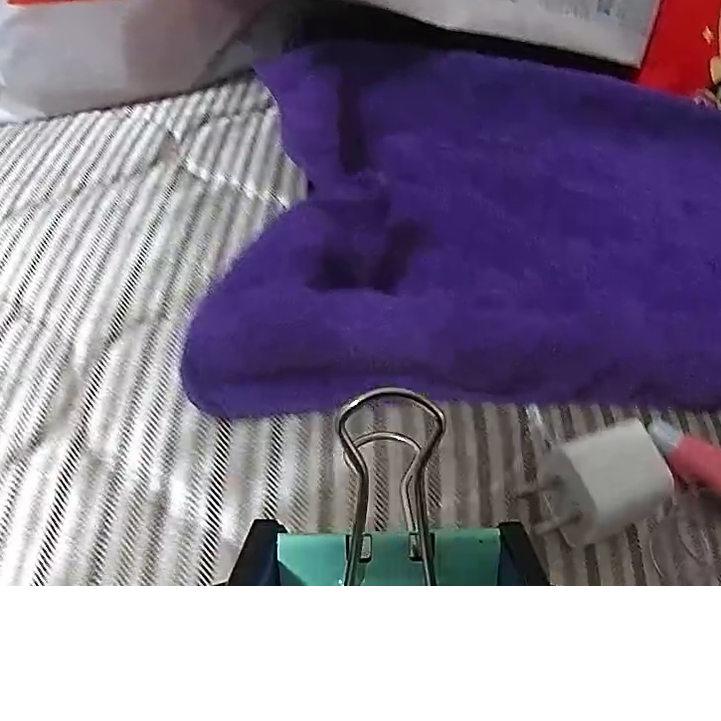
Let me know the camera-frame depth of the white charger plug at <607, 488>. 14.9 centimeters.
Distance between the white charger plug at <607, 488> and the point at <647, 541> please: 3.4 centimeters.
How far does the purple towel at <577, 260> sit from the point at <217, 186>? 16.3 centimeters.
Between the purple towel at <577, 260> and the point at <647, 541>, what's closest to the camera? The point at <647, 541>.
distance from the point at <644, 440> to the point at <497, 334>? 5.3 centimeters.
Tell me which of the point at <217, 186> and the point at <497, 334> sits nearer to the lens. The point at <497, 334>.
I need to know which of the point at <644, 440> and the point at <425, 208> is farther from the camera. The point at <425, 208>.
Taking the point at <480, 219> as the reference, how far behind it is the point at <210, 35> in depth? 5.4 centimeters.
